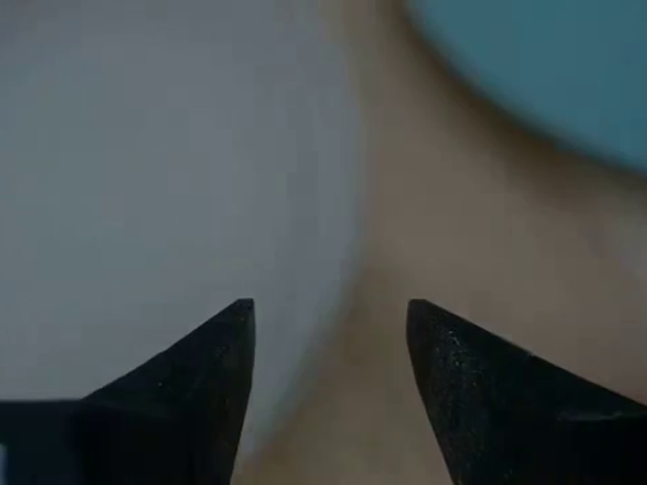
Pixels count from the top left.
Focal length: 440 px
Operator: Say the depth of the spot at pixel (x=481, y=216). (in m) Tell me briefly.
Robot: 0.127 m, roughly.
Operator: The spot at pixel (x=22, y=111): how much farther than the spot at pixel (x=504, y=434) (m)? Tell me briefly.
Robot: Roughly 0.078 m.
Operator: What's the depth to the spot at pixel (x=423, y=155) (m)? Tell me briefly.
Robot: 0.131 m.
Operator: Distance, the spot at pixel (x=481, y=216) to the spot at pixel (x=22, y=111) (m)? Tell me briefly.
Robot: My estimate is 0.157 m.
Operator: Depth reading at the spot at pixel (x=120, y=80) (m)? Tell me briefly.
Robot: I'd say 0.145 m.
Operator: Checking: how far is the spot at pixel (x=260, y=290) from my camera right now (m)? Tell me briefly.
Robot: It's about 0.129 m away.
